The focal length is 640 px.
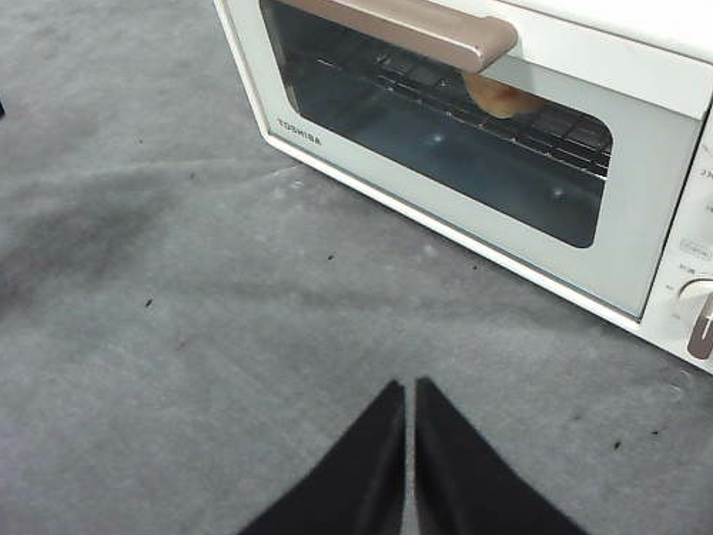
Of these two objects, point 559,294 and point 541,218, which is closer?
point 541,218

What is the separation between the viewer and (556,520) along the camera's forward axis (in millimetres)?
75

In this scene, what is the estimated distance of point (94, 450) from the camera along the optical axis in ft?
1.243

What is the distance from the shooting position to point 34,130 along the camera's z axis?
0.577 m

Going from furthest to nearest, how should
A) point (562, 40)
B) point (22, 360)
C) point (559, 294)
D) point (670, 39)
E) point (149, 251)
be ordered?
point (149, 251) → point (22, 360) → point (559, 294) → point (562, 40) → point (670, 39)

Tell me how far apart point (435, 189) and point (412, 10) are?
0.137 meters

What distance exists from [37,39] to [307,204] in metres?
0.393

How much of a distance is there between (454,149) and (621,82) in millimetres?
214

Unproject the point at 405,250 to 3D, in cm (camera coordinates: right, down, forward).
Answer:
(3.3, -1.2, 43.5)

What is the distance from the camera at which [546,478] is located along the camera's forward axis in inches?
12.90

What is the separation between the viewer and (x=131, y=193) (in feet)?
1.672

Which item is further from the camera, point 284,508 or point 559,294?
point 559,294

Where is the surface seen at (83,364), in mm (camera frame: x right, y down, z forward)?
(-168, 60, 417)

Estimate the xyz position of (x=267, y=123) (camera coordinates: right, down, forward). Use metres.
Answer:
(-0.066, -0.108, 0.483)

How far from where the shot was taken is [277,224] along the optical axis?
0.467 m

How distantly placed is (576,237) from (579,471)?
0.394 ft

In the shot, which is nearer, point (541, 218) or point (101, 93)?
point (541, 218)

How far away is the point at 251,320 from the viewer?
0.419m

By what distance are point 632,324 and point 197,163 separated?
0.350m

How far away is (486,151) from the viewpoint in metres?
0.436

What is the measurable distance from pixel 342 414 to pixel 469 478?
29.0 centimetres

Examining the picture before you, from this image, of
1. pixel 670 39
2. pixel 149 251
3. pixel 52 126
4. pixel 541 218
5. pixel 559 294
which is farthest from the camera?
pixel 52 126

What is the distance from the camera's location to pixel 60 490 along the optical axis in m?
0.367
